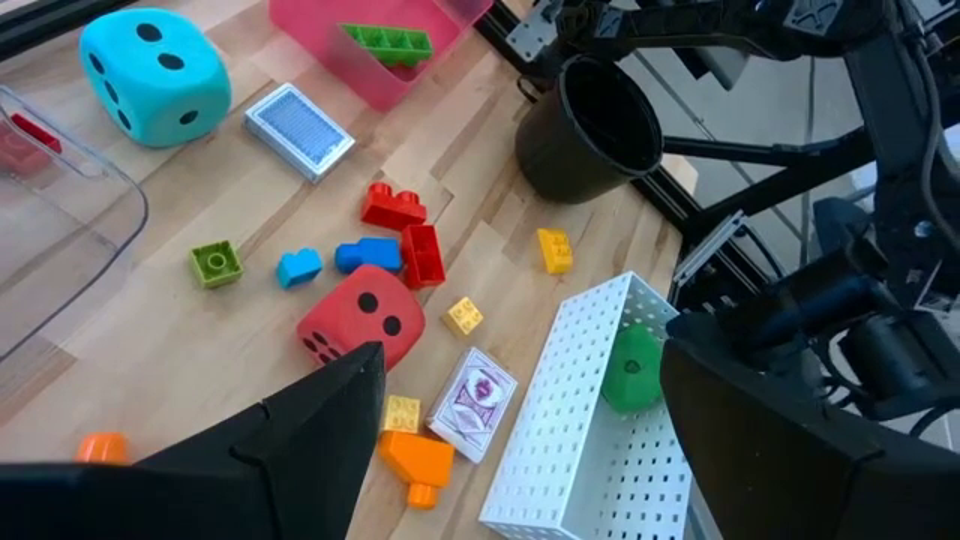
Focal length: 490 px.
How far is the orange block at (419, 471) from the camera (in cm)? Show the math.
Actual size ≈ 5.8 cm
Endpoints: (387, 464), (449, 479)
Size in pixels = √((449 − 387)² + (479 − 464)²) = 64 px
Depth = focal length × actual size ÷ size in pixels = 490 × 5.8 ÷ 64 = 44.4 cm
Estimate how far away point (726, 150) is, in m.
0.713
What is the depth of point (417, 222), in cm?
52.6
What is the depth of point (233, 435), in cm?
6.4
